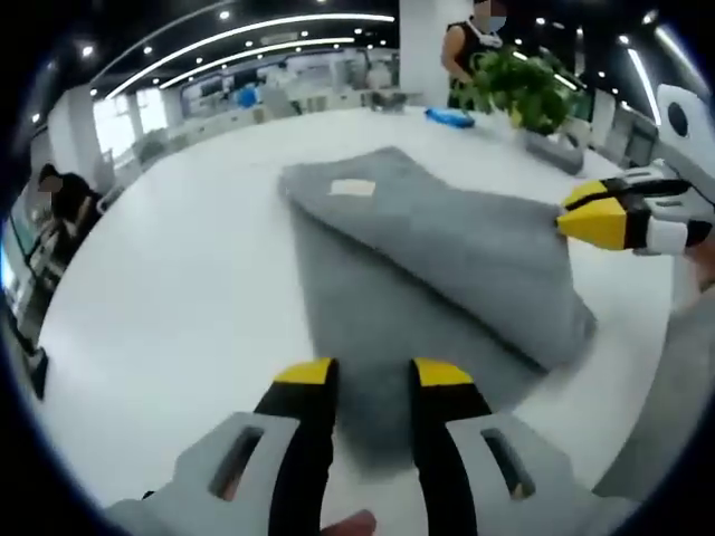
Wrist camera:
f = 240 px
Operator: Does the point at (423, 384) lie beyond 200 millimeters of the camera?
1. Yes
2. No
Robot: 2
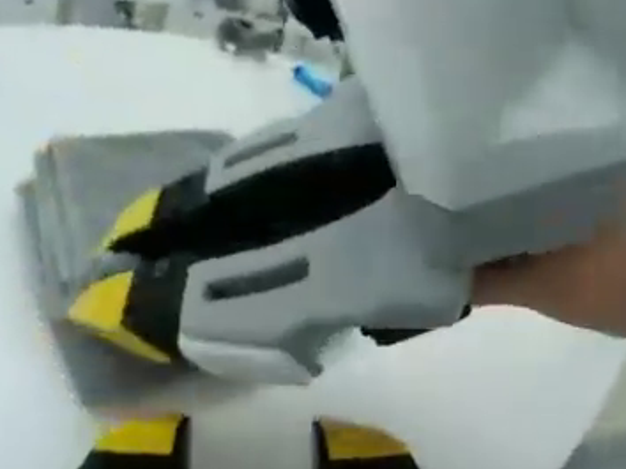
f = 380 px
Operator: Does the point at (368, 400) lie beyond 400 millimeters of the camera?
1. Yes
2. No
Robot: 2
